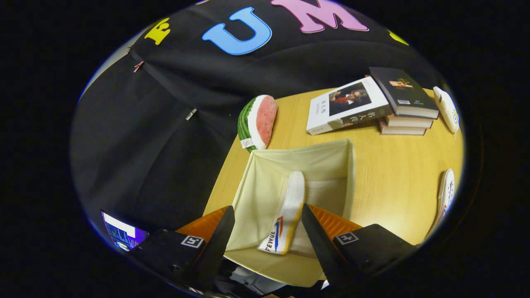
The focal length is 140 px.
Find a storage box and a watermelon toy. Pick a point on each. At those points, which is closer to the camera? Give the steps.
Storage box: at (323, 160), depth ≈ 24.4 cm
Watermelon toy: at (258, 113), depth ≈ 50.8 cm
Comparison: 24.4 < 50.8
Closer to the camera: storage box
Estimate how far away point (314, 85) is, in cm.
60.8
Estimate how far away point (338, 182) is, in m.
0.300
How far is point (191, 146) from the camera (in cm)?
92.1
